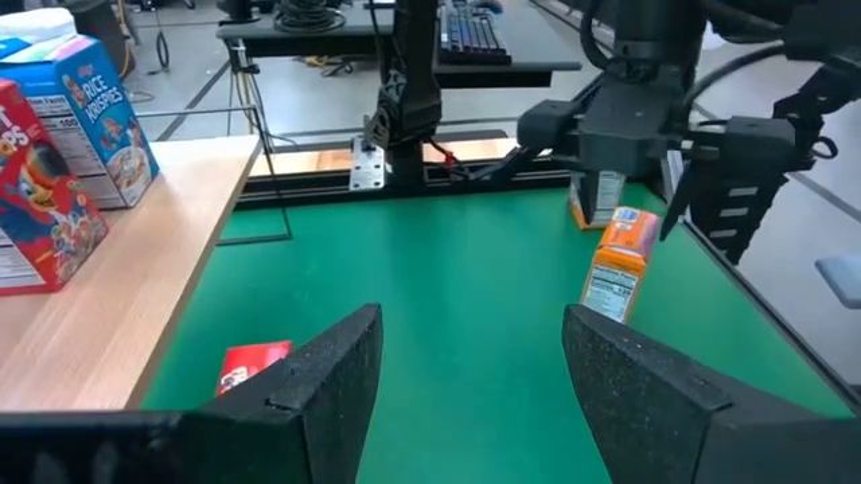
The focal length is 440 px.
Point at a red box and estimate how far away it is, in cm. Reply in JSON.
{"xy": [249, 358], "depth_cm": 27.8}
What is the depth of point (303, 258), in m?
0.542
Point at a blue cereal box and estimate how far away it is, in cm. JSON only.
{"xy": [61, 69], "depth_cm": 30.7}
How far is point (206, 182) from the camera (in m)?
0.409
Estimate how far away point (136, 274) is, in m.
0.309
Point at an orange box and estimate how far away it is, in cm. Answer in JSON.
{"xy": [620, 261], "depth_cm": 35.3}
